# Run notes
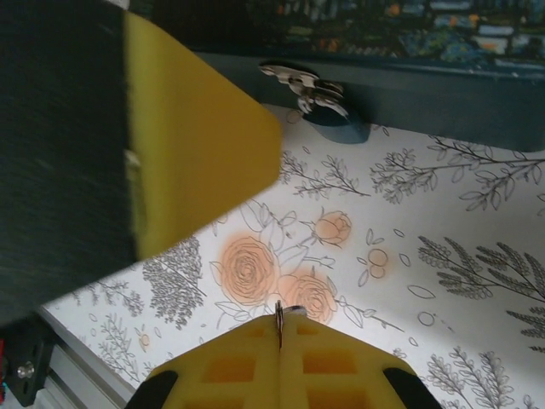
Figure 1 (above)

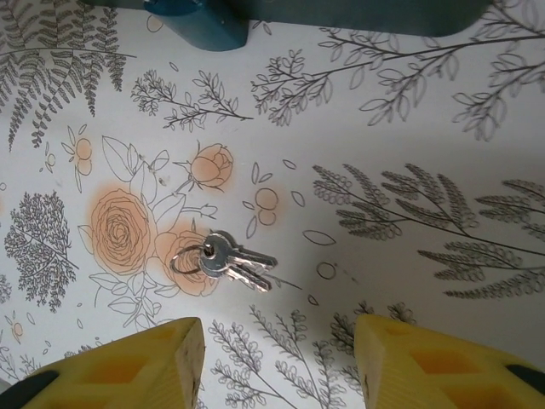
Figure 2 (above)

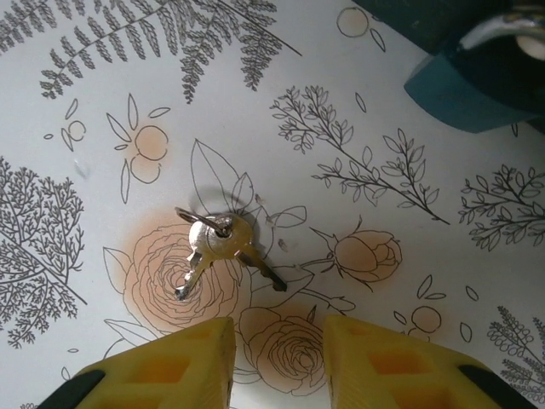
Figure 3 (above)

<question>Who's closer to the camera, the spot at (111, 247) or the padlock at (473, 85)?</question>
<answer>the padlock at (473, 85)</answer>
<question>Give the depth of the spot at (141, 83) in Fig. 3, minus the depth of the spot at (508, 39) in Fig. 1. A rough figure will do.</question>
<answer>3 cm</answer>
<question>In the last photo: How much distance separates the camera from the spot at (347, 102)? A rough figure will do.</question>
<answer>about 9 cm</answer>
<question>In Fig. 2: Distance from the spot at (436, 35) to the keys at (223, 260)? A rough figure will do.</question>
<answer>about 10 cm</answer>
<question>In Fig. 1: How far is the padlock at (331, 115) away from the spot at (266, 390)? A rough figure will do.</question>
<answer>about 11 cm</answer>
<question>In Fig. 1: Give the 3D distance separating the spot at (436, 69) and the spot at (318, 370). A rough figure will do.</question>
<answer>about 7 cm</answer>
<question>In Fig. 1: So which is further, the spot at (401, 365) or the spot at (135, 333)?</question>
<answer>the spot at (135, 333)</answer>
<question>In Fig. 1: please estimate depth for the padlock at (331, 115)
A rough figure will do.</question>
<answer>about 14 cm</answer>
